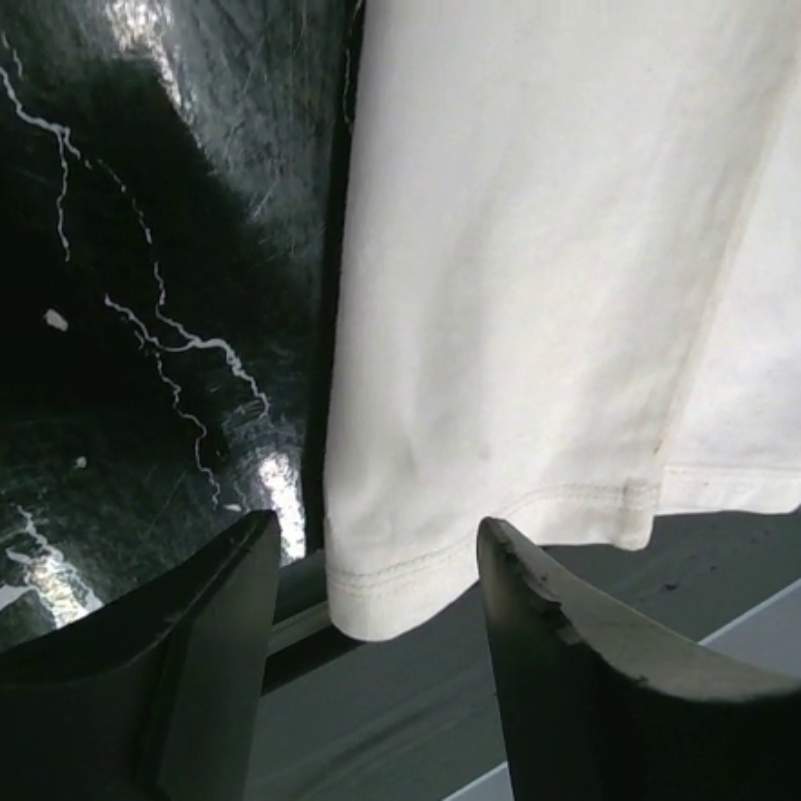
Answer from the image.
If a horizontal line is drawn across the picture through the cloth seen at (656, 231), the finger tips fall below it.
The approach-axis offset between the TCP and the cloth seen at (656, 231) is 2.6 inches.
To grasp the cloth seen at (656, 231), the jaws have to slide right.
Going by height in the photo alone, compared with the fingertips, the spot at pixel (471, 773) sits lower.
